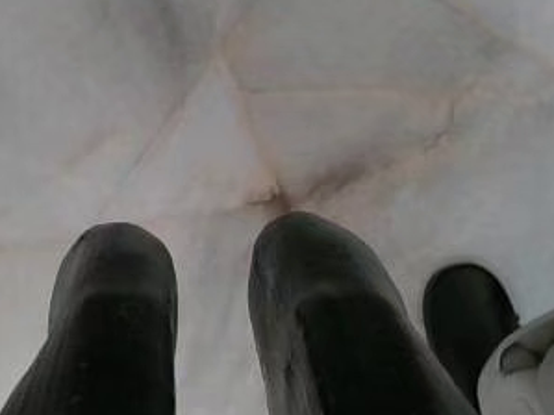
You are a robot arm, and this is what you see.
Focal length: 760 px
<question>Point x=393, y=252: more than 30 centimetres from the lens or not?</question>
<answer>yes</answer>
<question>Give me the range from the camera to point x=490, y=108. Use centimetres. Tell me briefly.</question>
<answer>Seen from the camera, point x=490, y=108 lies at a depth of 67.2 centimetres.</answer>
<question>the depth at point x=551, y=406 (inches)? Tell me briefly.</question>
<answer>The depth of point x=551, y=406 is 11.7 inches.</answer>
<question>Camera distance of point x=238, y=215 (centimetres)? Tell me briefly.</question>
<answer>The range from the camera to point x=238, y=215 is 68.2 centimetres.</answer>
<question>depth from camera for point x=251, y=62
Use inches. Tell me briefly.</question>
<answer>Relative to the camera, point x=251, y=62 sits at a depth of 26.8 inches.</answer>
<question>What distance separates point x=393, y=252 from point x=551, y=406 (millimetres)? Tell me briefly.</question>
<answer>Going straight from point x=393, y=252 to point x=551, y=406 covers 379 millimetres.</answer>
